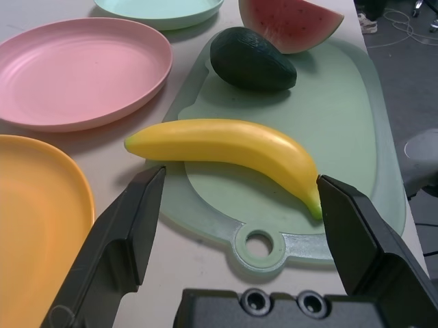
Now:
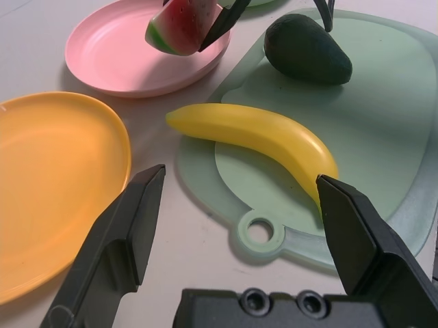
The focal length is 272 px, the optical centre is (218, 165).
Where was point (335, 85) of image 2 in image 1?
[283, 89]
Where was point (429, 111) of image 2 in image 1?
[367, 102]
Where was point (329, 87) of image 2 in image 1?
[278, 93]
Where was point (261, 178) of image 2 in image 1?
[243, 189]
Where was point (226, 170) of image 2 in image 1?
[204, 188]
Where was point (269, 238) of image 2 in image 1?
[270, 251]
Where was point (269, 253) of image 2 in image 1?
[275, 267]
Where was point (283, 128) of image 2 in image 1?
[256, 134]
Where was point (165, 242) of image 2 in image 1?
[156, 286]
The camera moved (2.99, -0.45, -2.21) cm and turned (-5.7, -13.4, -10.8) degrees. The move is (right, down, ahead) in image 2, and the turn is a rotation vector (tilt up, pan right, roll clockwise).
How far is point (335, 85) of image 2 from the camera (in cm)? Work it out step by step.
In image 1: (283, 89)
Lens distortion: small
With the camera's turn undone = (283, 89) rotated by (5.7, 13.4, 10.8) degrees = (377, 72)
Shift in x = 377 - 335 = 42 px
Pixels from centre = 377 - 218 = 159 px
Depth = (focal length · move right - pixels from centre · move ahead) / shift = (272 · 2.99 - 159 · (-2.21)) / 42 = (813.28 - (-351.39)) / 42 = 1164.67 / 42 = 27.7 cm
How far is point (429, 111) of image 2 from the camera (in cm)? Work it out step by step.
In image 1: (367, 102)
Lens distortion: small
With the camera's turn undone = (367, 102) rotated by (5.7, 13.4, 10.8) degrees = (485, 100)
Shift in x = 485 - 429 = 56 px
Pixels from centre = 485 - 218 = 267 px
Depth = (focal length · move right - pixels from centre · move ahead) / shift = (272 · 2.99 - 267 · (-2.21)) / 56 = (813.28 - (-590.07)) / 56 = 1403.35 / 56 = 25.1 cm
